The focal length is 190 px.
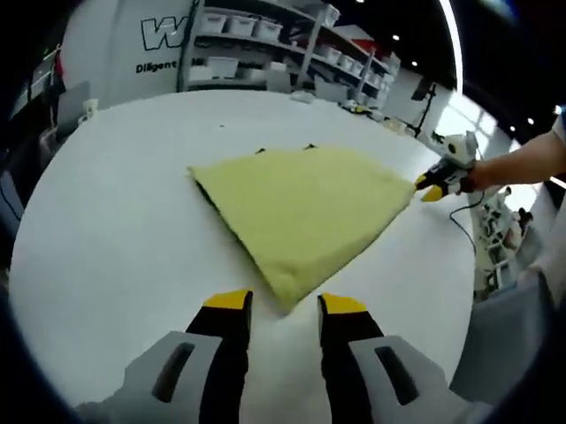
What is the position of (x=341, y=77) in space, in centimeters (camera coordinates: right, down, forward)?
(115.7, -281.7, 307.4)

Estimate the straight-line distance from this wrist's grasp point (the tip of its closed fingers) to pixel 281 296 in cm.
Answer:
1.6

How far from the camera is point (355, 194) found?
27.1 centimetres

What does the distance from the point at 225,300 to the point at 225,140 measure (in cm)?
31.2

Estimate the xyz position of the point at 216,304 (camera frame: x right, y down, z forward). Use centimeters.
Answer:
(-3.4, 4.5, 7.8)

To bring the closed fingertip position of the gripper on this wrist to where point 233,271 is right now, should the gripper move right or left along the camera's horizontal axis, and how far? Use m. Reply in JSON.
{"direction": "left", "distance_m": 0.042}

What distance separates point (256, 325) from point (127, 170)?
0.272 m

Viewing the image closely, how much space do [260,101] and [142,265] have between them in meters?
0.741

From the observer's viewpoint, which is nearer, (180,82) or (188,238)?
(188,238)

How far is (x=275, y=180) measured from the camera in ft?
0.801

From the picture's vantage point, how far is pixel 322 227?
0.660 feet

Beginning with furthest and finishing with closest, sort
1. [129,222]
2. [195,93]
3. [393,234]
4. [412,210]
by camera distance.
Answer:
[195,93] > [412,210] > [393,234] > [129,222]

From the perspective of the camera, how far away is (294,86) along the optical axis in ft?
6.880

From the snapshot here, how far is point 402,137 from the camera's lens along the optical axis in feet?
3.569

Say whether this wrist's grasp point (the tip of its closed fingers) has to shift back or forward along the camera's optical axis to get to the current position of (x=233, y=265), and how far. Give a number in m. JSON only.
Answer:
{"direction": "forward", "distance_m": 0.027}

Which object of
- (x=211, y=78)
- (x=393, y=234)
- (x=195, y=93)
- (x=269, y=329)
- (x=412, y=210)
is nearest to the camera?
(x=269, y=329)

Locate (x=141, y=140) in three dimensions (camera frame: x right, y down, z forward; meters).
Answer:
(-0.283, -0.138, 0.266)

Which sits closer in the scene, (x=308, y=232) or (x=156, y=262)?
(x=156, y=262)

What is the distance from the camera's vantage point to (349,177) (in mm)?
310

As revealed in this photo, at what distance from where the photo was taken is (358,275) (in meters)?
0.173

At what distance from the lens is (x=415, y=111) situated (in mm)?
3579

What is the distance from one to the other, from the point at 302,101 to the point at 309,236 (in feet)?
3.032

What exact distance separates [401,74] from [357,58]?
208.5 cm

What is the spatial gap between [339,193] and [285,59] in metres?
3.098

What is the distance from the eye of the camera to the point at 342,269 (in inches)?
6.86

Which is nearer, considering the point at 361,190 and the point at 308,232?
the point at 308,232

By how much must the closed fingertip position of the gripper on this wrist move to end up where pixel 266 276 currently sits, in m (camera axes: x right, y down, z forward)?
(-0.013, 0.001, 0.017)
